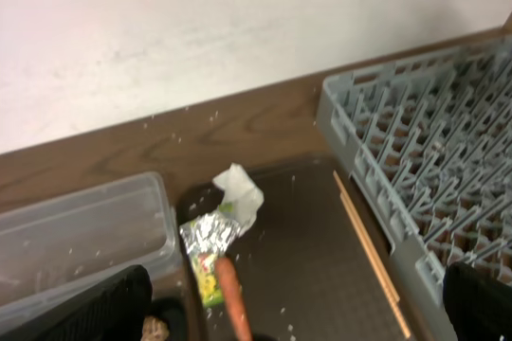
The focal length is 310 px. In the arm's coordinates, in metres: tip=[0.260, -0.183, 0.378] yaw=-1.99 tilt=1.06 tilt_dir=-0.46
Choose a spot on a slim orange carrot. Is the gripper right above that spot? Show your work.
Slim orange carrot: at (233, 298)
Where the gripper would land: below the picture
Offset right in the picture ≈ -0.063 m
Offset up in the picture ≈ 0.068 m
Picture right, in the arm's axes = (cos(yaw), sin(yaw)) = (cos(-1.99), sin(-1.99)) = (-0.407, -0.913)
Picture up, in the arm's axes = (-sin(yaw), cos(yaw)) = (0.913, -0.407)
Move = offset right × picture right + offset up × picture up = -0.063 × (-0.407, -0.913) + 0.068 × (0.913, -0.407) = (0.088, 0.030) m
Target = tip + move = (0.260, -0.183) + (0.088, 0.030) = (0.348, -0.153) m
Distance to move = √(0.088² + 0.030²) = 0.093 m
Lined up (within 0.02 m)? 0.093 ≥ 0.02, so no
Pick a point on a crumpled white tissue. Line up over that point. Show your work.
Crumpled white tissue: at (240, 190)
Where the gripper would land: below the picture
Offset right in the picture ≈ -0.074 m
Offset up in the picture ≈ 0.246 m
Picture right, in the arm's axes = (cos(yaw), sin(yaw)) = (cos(-1.99), sin(-1.99)) = (-0.407, -0.913)
Picture up, in the arm's axes = (-sin(yaw), cos(yaw)) = (0.913, -0.407)
Move = offset right × picture right + offset up × picture up = -0.074 × (-0.407, -0.913) + 0.246 × (0.913, -0.407) = (0.255, -0.033) m
Target = tip + move = (0.260, -0.183) + (0.255, -0.033) = (0.515, -0.216) m
Distance to move = √(0.255² + (-0.033)²) = 0.257 m
Lined up before the move (within 0.02 m)? 0.257 ≥ 0.02, so no
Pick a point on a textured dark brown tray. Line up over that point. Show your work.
Textured dark brown tray: at (304, 238)
Where the gripper would land: below the picture
Offset right in the picture ≈ 0.039 m
Offset up in the picture ≈ 0.168 m
Picture right, in the arm's axes = (cos(yaw), sin(yaw)) = (cos(-1.99), sin(-1.99)) = (-0.407, -0.913)
Picture up, in the arm's axes = (-sin(yaw), cos(yaw)) = (0.913, -0.407)
Move = offset right × picture right + offset up × picture up = 0.039 × (-0.407, -0.913) + 0.168 × (0.913, -0.407) = (0.138, -0.104) m
Target = tip + move = (0.260, -0.183) + (0.138, -0.104) = (0.398, -0.287) m
Distance to move = √(0.138² + (-0.104)²) = 0.173 m
Lined up before the move (within 0.02 m)? 0.173 ≥ 0.02, so no
